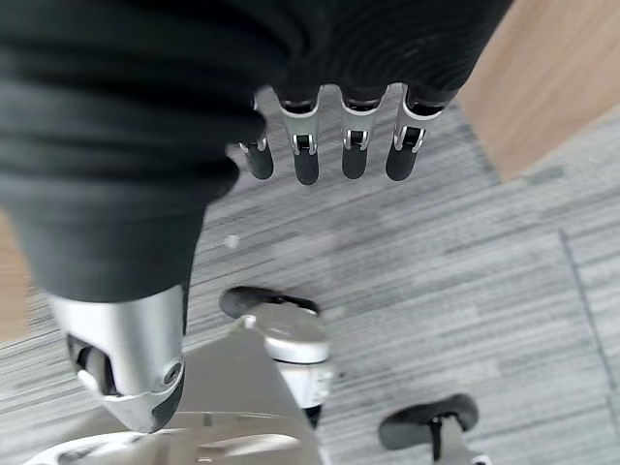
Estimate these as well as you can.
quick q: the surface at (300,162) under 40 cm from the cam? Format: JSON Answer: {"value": true}
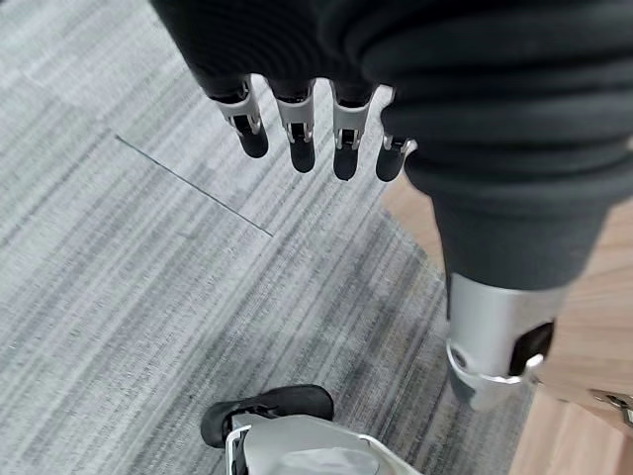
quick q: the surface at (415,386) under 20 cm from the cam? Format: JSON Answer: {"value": false}
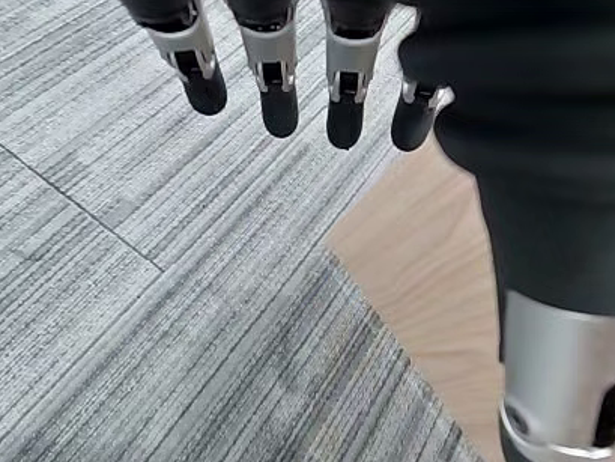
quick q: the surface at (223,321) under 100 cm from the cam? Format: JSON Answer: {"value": true}
